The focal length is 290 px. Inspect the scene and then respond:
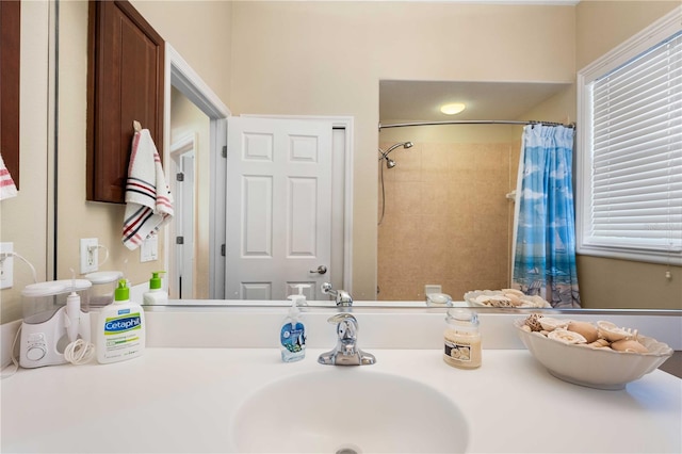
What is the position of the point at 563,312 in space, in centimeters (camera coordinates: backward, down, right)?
(-91, 27, 71)

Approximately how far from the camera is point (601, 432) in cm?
50

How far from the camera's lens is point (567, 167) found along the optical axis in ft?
3.09

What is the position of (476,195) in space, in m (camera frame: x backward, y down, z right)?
(-0.89, -0.10, 0.42)

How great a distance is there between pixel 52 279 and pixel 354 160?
3.11 ft

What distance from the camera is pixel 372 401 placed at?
0.70m

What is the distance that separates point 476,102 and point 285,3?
702mm

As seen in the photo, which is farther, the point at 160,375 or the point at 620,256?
the point at 620,256

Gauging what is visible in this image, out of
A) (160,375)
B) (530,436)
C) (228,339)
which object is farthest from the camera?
(228,339)

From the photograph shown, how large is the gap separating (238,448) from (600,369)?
0.74 metres

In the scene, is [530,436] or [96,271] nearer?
[530,436]

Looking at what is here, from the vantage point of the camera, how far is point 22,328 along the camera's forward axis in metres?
0.70

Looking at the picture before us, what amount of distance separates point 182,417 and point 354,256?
0.58 meters

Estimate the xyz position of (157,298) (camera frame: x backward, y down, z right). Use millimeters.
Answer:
(-913, 228, -582)

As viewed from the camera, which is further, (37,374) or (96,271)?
(96,271)

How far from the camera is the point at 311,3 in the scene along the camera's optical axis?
3.09 ft

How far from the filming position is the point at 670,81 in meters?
0.87

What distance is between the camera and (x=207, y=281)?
938 millimetres

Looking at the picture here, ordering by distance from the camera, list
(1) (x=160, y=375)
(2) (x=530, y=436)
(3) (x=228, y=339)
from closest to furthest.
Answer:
(2) (x=530, y=436) → (1) (x=160, y=375) → (3) (x=228, y=339)

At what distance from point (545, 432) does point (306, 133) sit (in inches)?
36.2

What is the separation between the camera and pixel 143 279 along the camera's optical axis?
93cm

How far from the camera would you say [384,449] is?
0.66 meters

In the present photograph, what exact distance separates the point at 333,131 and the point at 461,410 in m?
0.81
